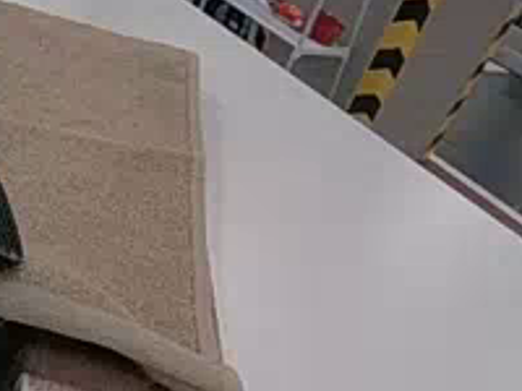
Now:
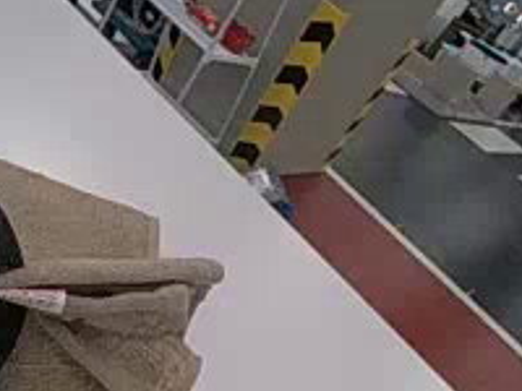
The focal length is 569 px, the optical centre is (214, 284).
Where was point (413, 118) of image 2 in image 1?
[519, 95]
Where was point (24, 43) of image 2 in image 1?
[133, 23]
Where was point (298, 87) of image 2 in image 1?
[395, 71]
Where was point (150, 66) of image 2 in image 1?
hidden
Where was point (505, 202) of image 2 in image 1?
out of view
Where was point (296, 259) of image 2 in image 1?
[450, 208]
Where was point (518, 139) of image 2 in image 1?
out of view
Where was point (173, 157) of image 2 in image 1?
[298, 115]
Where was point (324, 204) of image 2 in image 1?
hidden
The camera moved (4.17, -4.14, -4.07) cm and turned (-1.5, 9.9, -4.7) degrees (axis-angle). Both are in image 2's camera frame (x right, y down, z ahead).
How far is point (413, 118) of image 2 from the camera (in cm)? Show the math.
Match in image 1: (519, 95)
Lens distortion: small
With the camera's turn undone = (519, 95) rotated by (1.5, -9.9, 4.7) degrees = (418, 113)
Shift in x = 418 - 413 = 5 px, too small to triangulate
Depth by eye: about 550.1 cm
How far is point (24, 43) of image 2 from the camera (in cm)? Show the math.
Match in image 1: (133, 23)
Lens distortion: small
With the camera's turn undone = (133, 23) rotated by (1.5, -9.9, 4.7) degrees = (51, -16)
Shift in y = -16 - 43 = -59 px
Pixels from centre = -16 - 284 = -300 px
Depth = (focal length * move down - pixels from centre * move ahead) / shift = (569 * (-4.14) - (-300) * (-4.07)) / (-59) = (-2355.66 - 1221) / (-59) = -3576.66 / (-59) = 60.6 cm
